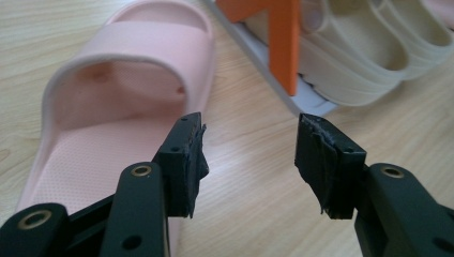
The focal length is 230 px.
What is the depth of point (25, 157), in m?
0.159
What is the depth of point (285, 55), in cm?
21.4
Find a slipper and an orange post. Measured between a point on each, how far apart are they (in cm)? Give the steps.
Slipper: pixel (133, 82), depth ≈ 20.1 cm
Orange post: pixel (283, 25), depth ≈ 20.2 cm
Offset across the image ≈ 14.0 cm
Depth offset = 20.2 - 20.1 = 0.1 cm
Total distance = √(offset across the image² + depth offset²) = √(14.0² + 0.1²) = 14.0 cm
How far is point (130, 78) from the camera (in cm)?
20.1
